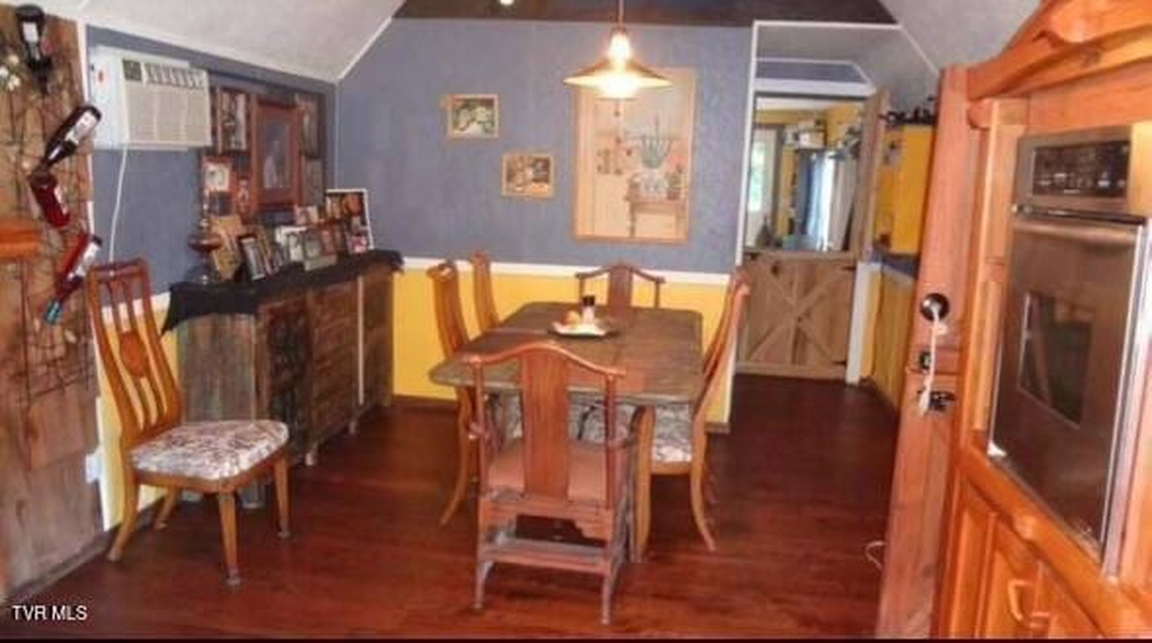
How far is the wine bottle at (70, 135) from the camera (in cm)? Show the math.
Edge pixels: (96, 107), (41, 165)
Real size ~ 26.4 cm
Size in pixels = sqrt((96 - 41)**2 + (165 - 107)**2) = 80 px
Focal length ~ 850 px
Depth = focal length * real size / size in pixels = 850 * 26.4 / 80 = 280.5 cm
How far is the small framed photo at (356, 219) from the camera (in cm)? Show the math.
Edge pixels: (352, 188), (352, 250)
Real size ~ 35.6 cm
Size in pixels = 250 - 188 = 62 px
Depth = focal length * real size / size in pixels = 850 * 35.6 / 62 = 488.1 cm
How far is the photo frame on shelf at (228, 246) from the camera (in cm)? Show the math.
Edge pixels: (226, 215), (231, 277)
Real size ~ 26.9 cm
Size in pixels = sqrt((231 - 226)**2 + (277 - 215)**2) = 62 px
Depth = focal length * real size / size in pixels = 850 * 26.9 / 62 = 368.8 cm
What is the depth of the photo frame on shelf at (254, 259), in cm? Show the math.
Edge pixels: (245, 233), (256, 279)
Real size ~ 20.8 cm
Size in pixels = sqrt((256 - 245)**2 + (279 - 233)**2) = 47 px
Depth = focal length * real size / size in pixels = 850 * 20.8 / 47 = 376.2 cm
